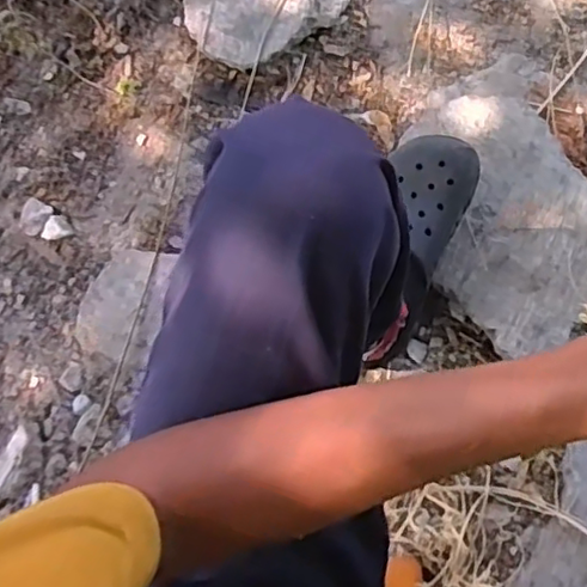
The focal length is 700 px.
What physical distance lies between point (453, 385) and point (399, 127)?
2.297 feet

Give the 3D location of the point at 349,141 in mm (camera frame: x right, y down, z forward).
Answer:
(32, -86, 389)

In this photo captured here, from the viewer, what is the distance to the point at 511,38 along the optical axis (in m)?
0.981

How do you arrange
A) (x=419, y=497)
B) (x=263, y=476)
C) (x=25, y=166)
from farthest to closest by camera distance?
1. (x=25, y=166)
2. (x=419, y=497)
3. (x=263, y=476)

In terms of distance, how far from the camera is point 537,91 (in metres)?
0.944

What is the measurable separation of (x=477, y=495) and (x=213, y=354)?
55.7cm

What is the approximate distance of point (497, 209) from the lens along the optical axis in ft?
2.852

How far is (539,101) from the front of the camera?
3.084 ft

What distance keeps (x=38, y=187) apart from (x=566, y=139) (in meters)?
0.750

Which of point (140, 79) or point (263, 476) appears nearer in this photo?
point (263, 476)

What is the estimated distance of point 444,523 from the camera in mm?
857

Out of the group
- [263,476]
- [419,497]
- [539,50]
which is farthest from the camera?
[539,50]

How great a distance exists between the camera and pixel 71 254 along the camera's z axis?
1.035 metres

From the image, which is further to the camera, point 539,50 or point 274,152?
point 539,50

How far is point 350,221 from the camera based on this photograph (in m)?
0.384

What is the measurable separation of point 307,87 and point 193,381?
675 mm

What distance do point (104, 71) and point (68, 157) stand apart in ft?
0.455

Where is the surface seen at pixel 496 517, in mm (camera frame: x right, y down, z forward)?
(242, 256, 857)

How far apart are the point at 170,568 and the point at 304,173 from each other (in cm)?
27.0

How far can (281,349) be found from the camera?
0.409 m

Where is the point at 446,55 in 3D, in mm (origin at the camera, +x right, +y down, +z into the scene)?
(226, -353, 986)

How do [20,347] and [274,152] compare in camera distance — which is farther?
[20,347]

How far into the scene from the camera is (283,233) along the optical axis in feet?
1.217
